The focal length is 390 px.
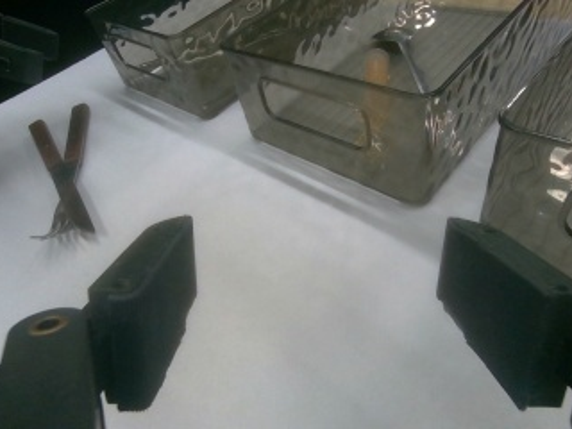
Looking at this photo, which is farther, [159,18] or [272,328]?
[159,18]

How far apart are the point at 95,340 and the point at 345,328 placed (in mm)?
144

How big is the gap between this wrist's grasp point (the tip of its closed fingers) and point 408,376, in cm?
9.8

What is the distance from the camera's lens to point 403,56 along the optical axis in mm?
341

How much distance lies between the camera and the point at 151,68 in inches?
13.60

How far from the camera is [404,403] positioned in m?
0.16

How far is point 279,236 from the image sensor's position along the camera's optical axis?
23.7 cm

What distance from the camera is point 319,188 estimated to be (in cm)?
25.8

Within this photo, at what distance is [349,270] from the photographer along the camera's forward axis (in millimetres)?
212

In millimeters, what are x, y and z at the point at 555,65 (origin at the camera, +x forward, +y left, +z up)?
(178, -123, 69)

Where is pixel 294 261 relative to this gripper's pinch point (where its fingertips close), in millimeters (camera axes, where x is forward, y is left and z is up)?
(111, 3, -21)

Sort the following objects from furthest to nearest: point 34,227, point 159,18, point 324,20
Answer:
1. point 159,18
2. point 324,20
3. point 34,227

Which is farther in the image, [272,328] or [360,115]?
[360,115]

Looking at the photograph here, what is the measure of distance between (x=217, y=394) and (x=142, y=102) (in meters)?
0.30

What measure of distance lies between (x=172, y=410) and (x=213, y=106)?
24.3 cm

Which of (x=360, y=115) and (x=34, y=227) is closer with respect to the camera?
(x=360, y=115)

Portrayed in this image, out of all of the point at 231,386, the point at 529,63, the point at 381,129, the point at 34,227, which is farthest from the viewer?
the point at 34,227

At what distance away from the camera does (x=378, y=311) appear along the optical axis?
7.61 inches

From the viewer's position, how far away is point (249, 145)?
30.4 centimetres

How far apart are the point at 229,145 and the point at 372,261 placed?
0.16 metres

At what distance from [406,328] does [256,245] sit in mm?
98

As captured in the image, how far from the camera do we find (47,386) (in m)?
0.05

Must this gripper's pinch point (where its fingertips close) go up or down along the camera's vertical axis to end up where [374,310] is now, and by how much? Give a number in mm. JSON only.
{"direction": "down", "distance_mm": 41}

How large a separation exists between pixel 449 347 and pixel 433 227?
0.228ft

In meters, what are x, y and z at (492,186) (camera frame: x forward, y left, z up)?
(0.177, -0.094, 0.013)

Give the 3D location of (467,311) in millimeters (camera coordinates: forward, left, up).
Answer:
(90, -42, -22)

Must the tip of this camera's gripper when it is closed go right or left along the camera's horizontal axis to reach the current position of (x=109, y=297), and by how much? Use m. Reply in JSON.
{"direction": "left", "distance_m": 0.037}
